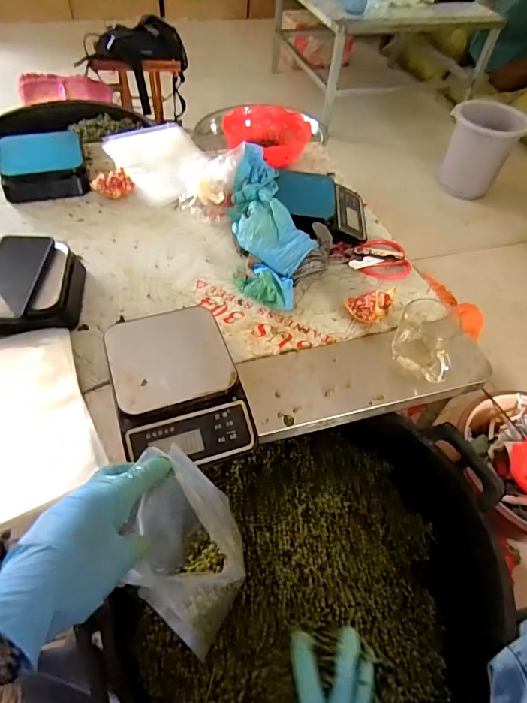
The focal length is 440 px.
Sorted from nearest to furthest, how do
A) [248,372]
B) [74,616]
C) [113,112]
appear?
[74,616] < [248,372] < [113,112]

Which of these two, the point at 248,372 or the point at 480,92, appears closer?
the point at 248,372

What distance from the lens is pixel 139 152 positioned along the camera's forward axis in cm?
92.9

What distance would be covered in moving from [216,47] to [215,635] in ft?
8.413

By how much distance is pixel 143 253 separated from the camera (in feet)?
2.460

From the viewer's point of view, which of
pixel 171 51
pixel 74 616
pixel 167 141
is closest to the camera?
pixel 74 616

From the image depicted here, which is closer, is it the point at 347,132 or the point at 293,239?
the point at 293,239

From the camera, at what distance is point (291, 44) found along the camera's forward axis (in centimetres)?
226.7

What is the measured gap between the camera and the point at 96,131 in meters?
1.141

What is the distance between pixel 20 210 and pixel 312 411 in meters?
0.656

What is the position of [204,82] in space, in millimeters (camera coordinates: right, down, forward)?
(-308, -1403, 2314)

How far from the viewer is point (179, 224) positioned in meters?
0.802

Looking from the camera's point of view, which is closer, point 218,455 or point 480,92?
point 218,455

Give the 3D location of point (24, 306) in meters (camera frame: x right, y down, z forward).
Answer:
(-0.316, -0.059, 0.586)

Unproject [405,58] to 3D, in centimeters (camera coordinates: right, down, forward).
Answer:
(76.2, -156.5, 237.0)

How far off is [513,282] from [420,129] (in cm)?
119.8

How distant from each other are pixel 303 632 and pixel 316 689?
0.049 m

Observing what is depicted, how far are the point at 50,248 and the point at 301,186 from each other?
1.462 ft

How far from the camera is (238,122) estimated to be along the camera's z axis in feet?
3.202

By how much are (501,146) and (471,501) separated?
1.439m

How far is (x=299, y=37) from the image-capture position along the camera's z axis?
227.1 cm

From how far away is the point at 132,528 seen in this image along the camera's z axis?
1.212 ft

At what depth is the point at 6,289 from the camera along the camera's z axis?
59.5 cm
